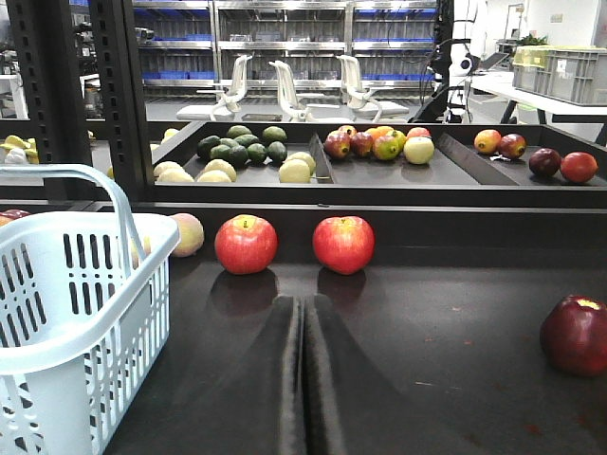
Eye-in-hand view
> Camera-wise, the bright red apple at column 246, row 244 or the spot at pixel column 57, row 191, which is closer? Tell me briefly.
Closer: the bright red apple at column 246, row 244
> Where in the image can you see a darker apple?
column 575, row 334
